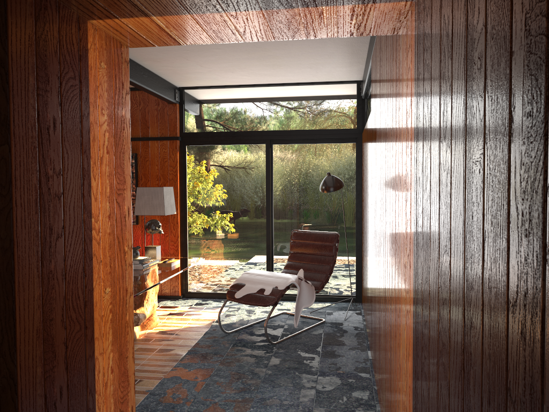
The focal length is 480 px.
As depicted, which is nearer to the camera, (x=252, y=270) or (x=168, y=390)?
(x=168, y=390)

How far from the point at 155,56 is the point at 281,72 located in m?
1.34

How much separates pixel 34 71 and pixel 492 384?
4.56ft

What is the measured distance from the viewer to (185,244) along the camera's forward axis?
19.2 feet

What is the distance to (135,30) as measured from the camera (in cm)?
177

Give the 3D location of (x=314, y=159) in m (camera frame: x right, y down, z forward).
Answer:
(0.47, -0.55, 5.63)

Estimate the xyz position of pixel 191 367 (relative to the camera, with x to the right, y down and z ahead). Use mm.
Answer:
(-631, 1223, 3596)

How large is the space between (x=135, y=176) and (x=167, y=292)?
57.6 inches

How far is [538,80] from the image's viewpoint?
1.84 feet

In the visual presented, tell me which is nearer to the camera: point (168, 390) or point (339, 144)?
point (168, 390)

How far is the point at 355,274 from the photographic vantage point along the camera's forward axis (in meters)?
5.62

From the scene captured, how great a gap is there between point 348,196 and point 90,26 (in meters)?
4.22

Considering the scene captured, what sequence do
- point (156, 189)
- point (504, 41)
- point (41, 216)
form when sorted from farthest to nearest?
1. point (156, 189)
2. point (41, 216)
3. point (504, 41)

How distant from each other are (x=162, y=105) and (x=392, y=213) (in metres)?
4.22

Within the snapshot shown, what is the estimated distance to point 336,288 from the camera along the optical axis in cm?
565

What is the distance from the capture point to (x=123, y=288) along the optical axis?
6.38 feet

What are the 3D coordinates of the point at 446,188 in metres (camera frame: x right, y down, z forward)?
(0.38, -0.04, 1.06)

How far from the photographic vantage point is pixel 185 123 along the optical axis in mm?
5787

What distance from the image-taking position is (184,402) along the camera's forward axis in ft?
9.91

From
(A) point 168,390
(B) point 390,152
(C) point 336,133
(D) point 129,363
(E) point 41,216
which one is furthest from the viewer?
(C) point 336,133

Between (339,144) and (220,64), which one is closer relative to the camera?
(220,64)

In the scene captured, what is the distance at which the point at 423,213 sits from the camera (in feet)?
4.42

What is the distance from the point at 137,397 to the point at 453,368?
262 cm
